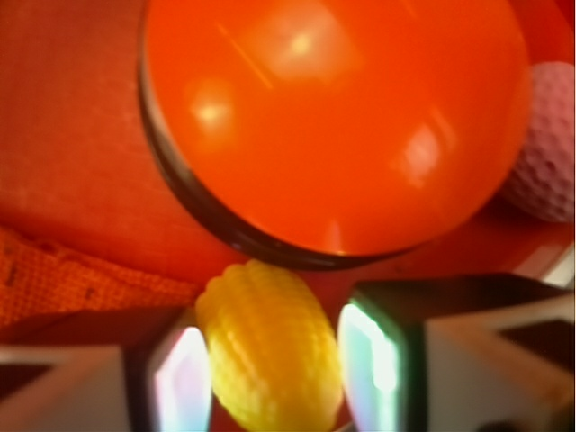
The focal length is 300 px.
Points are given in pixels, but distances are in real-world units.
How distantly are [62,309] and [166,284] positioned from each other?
0.081 feet

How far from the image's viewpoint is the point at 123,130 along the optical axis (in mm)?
76

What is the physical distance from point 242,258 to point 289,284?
0.02 meters

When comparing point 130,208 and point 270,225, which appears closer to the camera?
point 270,225

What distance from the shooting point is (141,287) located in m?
0.07

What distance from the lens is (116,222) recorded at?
0.252ft

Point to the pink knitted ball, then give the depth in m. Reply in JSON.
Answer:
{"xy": [544, 148], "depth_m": 0.056}

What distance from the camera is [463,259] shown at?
0.08m

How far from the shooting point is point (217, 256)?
8.0cm

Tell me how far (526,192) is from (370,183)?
43mm

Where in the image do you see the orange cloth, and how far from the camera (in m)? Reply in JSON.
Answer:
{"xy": [64, 283], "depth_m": 0.067}

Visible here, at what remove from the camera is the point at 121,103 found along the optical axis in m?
0.07

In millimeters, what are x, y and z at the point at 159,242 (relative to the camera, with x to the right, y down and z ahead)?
(-30, 6, 78)

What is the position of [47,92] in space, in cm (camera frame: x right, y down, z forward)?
(-6.0, -3.4, 7.3)

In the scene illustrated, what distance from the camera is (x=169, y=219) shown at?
78 millimetres

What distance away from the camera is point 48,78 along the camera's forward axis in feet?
0.24

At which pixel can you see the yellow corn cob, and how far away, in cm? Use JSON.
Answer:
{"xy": [270, 347], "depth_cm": 5.4}

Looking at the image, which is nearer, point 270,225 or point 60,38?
point 270,225

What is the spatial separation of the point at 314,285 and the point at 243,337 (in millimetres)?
32

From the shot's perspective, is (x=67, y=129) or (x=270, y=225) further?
(x=67, y=129)

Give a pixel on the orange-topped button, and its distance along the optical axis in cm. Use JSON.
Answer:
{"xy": [334, 117], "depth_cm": 4.7}
